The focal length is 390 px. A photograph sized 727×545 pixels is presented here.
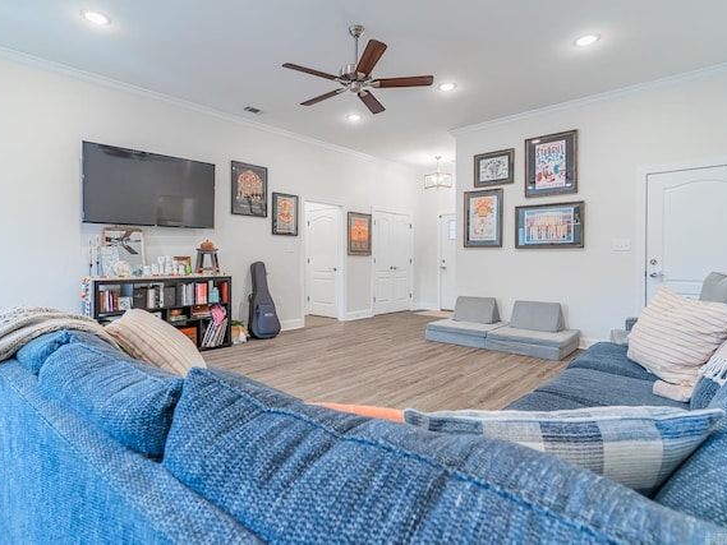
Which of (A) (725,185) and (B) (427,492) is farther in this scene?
(A) (725,185)

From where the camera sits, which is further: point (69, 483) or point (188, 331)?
point (188, 331)

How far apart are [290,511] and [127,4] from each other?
3.63 metres

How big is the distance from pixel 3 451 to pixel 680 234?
531cm

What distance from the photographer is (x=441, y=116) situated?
502 centimetres

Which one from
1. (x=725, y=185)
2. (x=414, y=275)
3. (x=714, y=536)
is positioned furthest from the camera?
(x=414, y=275)

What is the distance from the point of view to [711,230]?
3.92 metres

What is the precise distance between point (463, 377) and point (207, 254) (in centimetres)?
329

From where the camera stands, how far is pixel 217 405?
589 mm

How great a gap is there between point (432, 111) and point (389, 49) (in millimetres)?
1519

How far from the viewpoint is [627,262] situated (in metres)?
4.37

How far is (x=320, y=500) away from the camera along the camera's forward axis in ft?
1.39

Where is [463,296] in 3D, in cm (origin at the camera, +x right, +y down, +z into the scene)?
(139, 34, 548)

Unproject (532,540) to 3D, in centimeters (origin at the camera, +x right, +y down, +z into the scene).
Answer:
(14, 22, 33)

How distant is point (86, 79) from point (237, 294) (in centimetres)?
281

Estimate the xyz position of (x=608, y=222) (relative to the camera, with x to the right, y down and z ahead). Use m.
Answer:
(2.79, -0.57, 4.49)

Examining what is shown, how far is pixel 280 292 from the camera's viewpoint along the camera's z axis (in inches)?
226

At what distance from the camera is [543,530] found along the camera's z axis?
1.08ft

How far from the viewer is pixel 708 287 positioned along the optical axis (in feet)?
8.07

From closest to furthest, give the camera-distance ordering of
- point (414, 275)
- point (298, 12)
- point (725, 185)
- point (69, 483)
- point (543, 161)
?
point (69, 483) → point (298, 12) → point (725, 185) → point (543, 161) → point (414, 275)

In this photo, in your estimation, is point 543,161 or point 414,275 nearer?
point 543,161

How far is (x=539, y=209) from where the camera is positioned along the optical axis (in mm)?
4926

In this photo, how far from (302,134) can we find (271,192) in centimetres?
102
